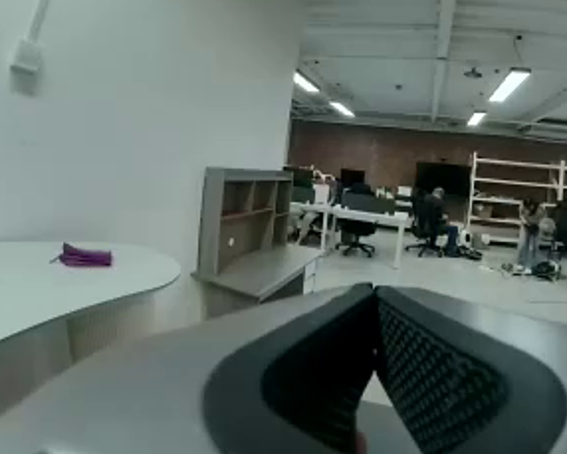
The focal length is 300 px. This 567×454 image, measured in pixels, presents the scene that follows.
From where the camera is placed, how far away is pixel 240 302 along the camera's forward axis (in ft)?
5.997

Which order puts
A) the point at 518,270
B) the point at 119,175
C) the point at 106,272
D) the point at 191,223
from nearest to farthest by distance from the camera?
the point at 106,272 → the point at 119,175 → the point at 191,223 → the point at 518,270

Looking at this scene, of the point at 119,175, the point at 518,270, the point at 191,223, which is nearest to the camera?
the point at 119,175

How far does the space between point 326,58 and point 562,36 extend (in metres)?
2.959

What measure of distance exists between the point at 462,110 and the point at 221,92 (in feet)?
14.223

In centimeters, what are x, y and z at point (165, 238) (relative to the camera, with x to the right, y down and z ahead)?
(-61.6, 7.6, 163.9)

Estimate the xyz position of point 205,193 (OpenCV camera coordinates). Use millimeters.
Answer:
(-462, -186, 1814)

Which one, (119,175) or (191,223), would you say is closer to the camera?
(119,175)

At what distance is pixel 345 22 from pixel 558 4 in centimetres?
208.1

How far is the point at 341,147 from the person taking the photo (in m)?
5.381

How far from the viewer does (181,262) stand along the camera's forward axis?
1.780 meters

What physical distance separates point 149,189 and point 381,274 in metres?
3.366

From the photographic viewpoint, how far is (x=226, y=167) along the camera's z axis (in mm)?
1966

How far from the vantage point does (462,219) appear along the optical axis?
4.770 m

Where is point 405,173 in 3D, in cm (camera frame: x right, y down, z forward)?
(214.5, -90.0, 498.4)

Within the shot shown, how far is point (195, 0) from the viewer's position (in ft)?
4.324

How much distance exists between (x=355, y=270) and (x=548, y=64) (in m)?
3.767

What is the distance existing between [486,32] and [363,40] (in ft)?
4.622

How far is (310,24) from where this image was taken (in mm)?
2754

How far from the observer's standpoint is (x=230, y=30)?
1.619 metres

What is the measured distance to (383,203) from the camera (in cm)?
421.6

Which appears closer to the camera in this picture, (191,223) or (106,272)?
(106,272)

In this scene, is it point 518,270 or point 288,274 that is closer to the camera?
point 288,274
